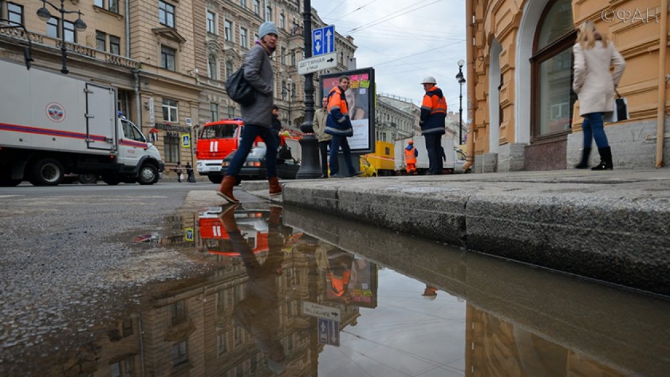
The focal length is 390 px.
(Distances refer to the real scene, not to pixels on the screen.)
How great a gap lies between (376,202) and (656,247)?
1803 millimetres

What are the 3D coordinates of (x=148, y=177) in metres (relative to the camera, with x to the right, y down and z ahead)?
(-6.97, -0.40, 14.62)

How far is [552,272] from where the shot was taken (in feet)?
5.23

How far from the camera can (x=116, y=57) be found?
2298cm

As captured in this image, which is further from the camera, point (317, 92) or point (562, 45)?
point (317, 92)

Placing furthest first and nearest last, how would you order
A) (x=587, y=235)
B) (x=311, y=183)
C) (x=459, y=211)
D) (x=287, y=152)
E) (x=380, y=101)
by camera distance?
(x=380, y=101)
(x=287, y=152)
(x=311, y=183)
(x=459, y=211)
(x=587, y=235)

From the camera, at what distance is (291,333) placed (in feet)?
3.46

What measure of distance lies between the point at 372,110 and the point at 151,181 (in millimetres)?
9452

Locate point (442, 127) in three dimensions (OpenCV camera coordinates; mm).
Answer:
(2027, -1149, 7375)

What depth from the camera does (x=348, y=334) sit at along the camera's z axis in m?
1.09

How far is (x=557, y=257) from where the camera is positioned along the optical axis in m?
1.56

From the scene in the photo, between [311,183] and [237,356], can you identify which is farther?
[311,183]

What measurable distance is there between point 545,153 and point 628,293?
7.26 metres

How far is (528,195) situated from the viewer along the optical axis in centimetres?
170

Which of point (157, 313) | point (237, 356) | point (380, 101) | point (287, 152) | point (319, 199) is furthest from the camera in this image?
point (380, 101)

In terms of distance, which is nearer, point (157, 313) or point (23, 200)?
point (157, 313)

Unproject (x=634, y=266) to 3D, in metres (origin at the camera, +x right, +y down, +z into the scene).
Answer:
(1.00, 0.26, 1.30)

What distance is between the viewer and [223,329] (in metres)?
1.09

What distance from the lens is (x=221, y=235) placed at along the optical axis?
2555 mm

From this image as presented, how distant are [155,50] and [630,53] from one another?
2617cm

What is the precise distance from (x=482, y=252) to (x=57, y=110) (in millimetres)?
13626

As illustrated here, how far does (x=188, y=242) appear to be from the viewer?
2262mm

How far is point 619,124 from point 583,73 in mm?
1323
